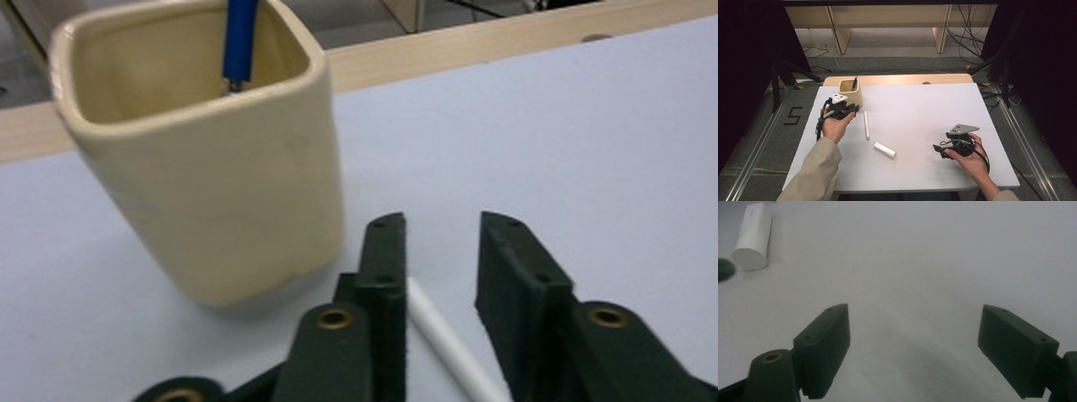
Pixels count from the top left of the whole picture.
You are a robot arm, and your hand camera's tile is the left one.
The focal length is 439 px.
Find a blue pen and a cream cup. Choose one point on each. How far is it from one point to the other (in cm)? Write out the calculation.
Blue pen: pixel (239, 30), depth ≈ 17.0 cm
Cream cup: pixel (196, 149), depth ≈ 13.8 cm
Offset in the image plane ≈ 5.2 cm
Depth offset = 17.0 − 13.8 = 3.2 cm
Total distance = √(offset in the image plane² + depth offset²) = √(5.2² + 3.2²) = 6.1 cm
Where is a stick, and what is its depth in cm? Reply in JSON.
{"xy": [463, 365], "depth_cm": 19.3}
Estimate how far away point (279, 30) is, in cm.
17.5
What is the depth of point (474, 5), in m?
1.824
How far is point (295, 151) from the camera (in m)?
0.157
